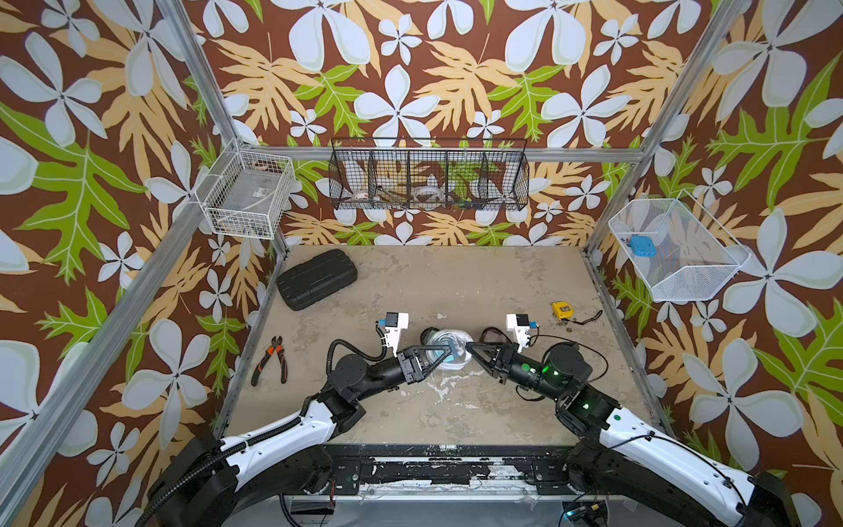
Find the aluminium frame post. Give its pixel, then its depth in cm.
(236, 139), 90.4 cm
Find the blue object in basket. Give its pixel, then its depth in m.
(644, 246), 0.870 m
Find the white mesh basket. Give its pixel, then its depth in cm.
(681, 253), 83.1 cm
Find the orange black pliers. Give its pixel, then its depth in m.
(276, 341), 0.976 m
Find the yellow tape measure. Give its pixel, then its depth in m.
(563, 310), 1.039 m
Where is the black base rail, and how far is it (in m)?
(550, 470), 0.766 m
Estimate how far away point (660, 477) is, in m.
0.502
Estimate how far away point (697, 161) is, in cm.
79.1
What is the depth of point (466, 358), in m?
0.680
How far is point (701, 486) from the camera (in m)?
0.448
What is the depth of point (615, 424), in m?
0.536
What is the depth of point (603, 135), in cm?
93.4
